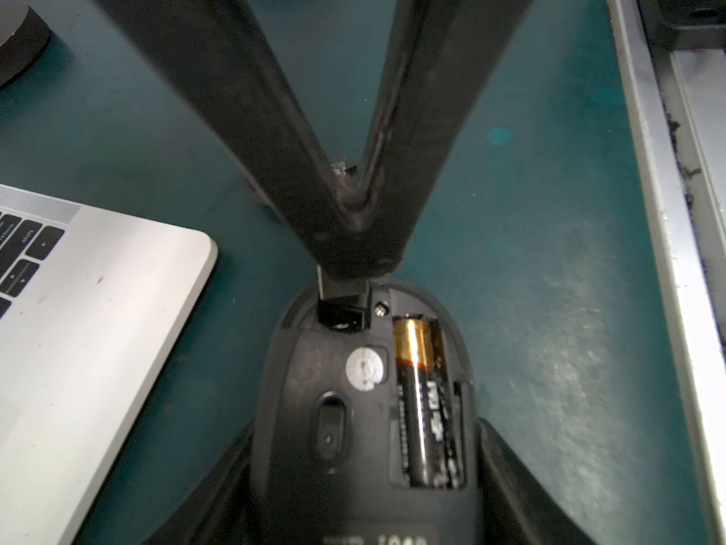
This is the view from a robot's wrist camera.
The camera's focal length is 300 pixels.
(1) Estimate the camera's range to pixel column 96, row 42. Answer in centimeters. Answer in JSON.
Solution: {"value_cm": 27}
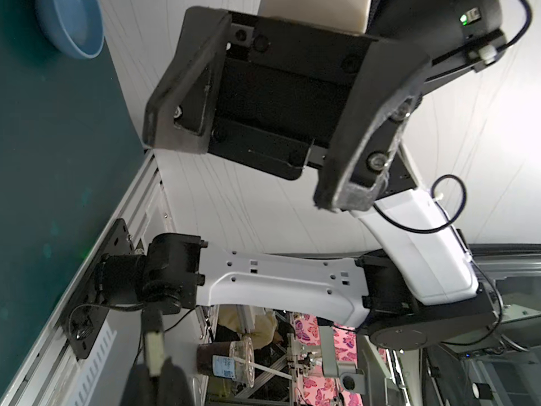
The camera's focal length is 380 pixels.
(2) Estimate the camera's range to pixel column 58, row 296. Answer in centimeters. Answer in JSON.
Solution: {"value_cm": 40}
